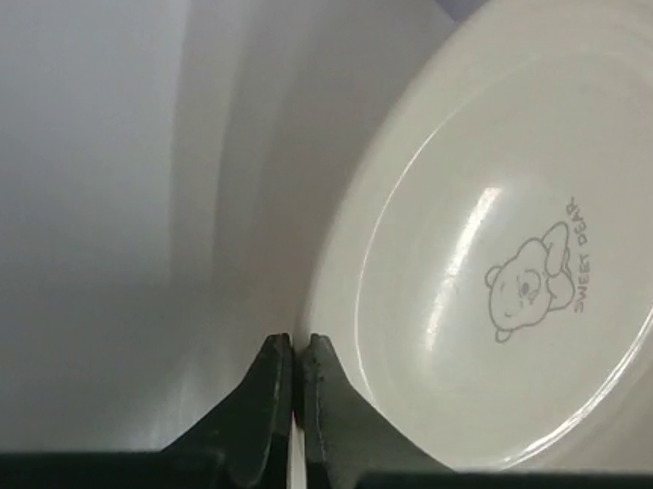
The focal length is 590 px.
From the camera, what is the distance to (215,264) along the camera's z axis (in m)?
0.145

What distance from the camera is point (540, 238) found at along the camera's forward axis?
18.1 cm

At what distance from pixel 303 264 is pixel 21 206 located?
0.088m

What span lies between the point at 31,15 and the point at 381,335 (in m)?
0.110

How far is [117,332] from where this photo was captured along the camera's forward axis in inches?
4.80

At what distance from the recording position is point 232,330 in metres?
0.152

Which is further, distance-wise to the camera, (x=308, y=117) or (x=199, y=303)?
(x=308, y=117)

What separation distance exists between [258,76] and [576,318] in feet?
0.429

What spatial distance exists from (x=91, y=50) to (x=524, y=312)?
143 mm

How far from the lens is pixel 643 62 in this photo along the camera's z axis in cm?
17.3

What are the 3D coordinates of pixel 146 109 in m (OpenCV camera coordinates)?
(-0.038, -0.028, 0.123)

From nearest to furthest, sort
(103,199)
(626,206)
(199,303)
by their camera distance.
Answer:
(103,199)
(199,303)
(626,206)

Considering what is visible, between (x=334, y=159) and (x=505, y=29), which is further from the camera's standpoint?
(x=334, y=159)

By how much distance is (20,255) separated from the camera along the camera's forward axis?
10.3 cm

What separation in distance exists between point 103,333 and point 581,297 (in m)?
0.152

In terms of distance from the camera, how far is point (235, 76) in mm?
144

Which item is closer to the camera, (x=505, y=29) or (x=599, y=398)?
(x=505, y=29)

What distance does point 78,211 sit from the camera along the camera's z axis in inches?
4.40

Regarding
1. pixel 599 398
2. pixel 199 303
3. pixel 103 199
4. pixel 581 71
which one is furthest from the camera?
pixel 599 398

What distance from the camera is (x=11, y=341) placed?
103 millimetres

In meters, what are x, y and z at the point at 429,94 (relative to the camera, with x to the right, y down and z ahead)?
(0.024, -0.035, 0.142)

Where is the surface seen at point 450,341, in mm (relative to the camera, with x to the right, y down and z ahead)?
(37, 29, 176)
